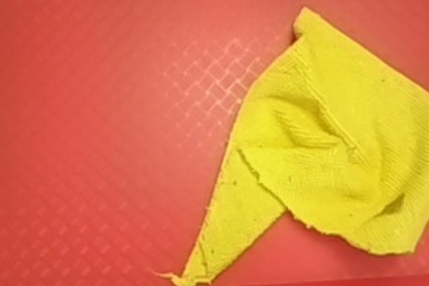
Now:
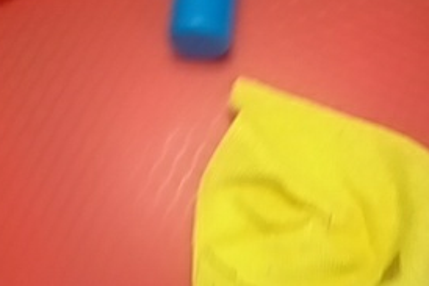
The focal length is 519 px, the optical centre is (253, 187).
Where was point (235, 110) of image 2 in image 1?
[297, 34]
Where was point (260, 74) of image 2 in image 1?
[327, 9]
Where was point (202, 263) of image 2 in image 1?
[232, 159]
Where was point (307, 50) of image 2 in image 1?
out of view
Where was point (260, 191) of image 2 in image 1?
[299, 111]
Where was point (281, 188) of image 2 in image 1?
[317, 113]
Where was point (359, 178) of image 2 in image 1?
[387, 124]
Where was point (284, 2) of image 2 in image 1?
out of view
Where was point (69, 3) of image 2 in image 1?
out of view
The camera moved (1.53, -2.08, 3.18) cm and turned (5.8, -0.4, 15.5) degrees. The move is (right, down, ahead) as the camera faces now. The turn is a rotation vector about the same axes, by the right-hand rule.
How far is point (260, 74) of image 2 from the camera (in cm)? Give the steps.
In image 1: (327, 9)
Lens distortion: small
Without the rotation = (327, 9) rotated by (-5.8, 0.4, -15.5) degrees = (286, 52)
Parallax in x = 286 − 260 = 26 px
Pixels from centre = 286 − 253 = 33 px
Depth = (focal length × move right − pixels from centre × move ahead) ÷ parallax = (519 × 1.53 − 33 × 3.18) ÷ 26 = (794.07 − 104.94) ÷ 26 = 689.13 ÷ 26 = 26.5 cm
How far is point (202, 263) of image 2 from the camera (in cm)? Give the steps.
In image 1: (232, 159)
Lens distortion: small
Without the rotation = (232, 159) rotated by (-5.8, 0.4, -15.5) degrees = (236, 217)
Parallax in y = 217 − 263 = -46 px
Pixels from centre = 217 − 187 = 30 px
Depth = (focal length × move down − pixels from centre × move ahead) ÷ parallax = (519 × (-2.08) − 30 × 3.18) ÷ (-46) = (-1079.52 − 95.4) ÷ (-46) = -1174.92 ÷ (-46) = 25.5 cm
